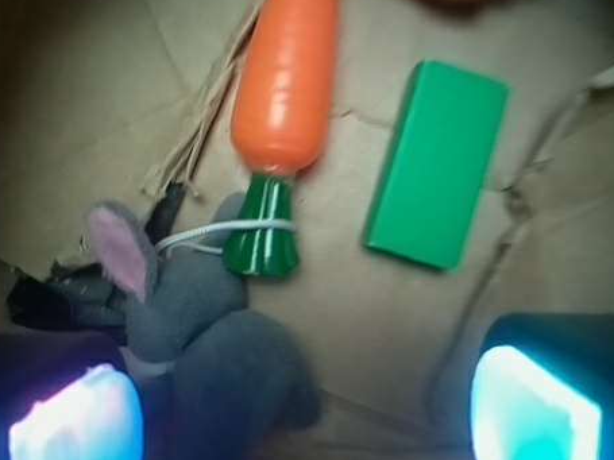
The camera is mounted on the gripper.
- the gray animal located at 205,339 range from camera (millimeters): 120
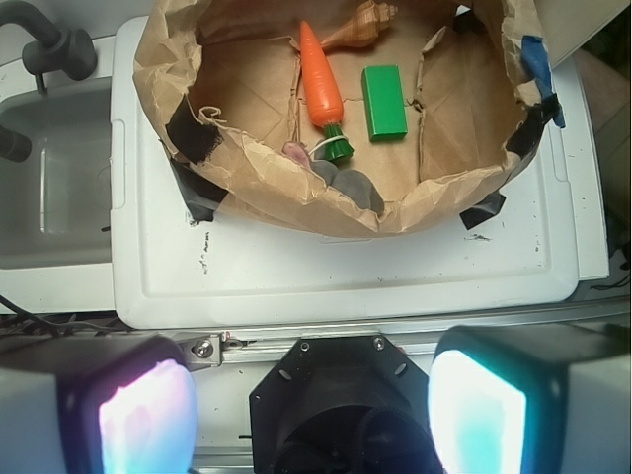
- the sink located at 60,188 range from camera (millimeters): 315
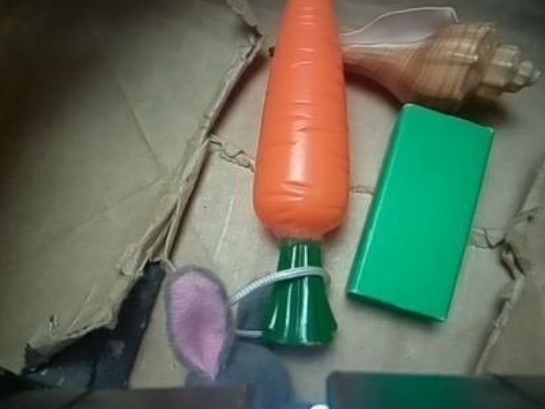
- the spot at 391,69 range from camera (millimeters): 150
